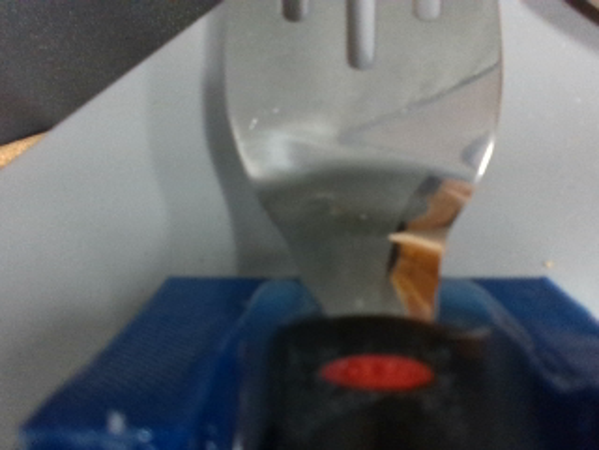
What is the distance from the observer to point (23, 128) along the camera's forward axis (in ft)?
1.195

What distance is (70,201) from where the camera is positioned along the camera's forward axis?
102 mm

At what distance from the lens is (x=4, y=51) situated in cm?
30.5

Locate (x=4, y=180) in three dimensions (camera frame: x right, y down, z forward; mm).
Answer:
(-54, -8, 102)

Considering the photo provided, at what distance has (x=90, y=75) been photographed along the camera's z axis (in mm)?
343

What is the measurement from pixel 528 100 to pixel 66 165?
0.271 ft

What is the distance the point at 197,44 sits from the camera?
0.107 metres

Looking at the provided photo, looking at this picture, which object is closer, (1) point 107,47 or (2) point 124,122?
(2) point 124,122

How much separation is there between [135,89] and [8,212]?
0.102 feet

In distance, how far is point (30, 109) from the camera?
35.2cm

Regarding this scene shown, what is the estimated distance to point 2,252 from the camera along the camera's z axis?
0.100 meters

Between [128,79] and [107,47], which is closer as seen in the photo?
[128,79]

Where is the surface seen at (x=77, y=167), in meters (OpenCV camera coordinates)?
(-0.041, -0.010, 0.103)

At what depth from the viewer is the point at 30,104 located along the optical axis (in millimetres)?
348

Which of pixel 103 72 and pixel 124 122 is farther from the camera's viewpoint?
pixel 103 72

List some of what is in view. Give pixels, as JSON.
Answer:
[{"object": "metal spatula", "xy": [354, 169]}]
